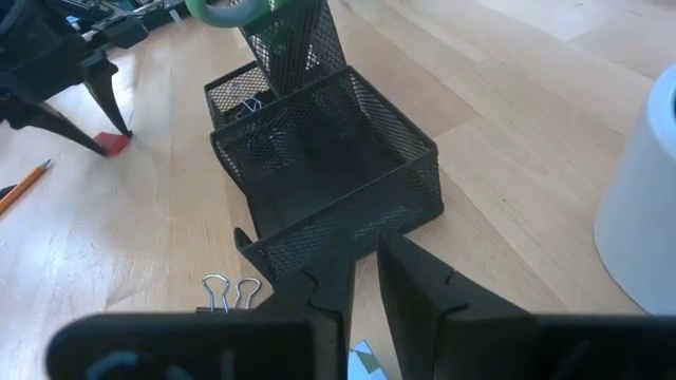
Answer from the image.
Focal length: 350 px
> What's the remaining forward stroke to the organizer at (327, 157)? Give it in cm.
About 14.9 cm
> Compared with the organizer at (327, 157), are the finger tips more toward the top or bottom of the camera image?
Bottom
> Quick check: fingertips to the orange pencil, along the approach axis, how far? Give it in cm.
About 24.8 cm
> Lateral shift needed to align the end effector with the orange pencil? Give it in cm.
Left 34.1 cm
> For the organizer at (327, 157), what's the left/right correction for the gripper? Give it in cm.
Left 1.7 cm
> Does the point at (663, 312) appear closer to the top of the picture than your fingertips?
No
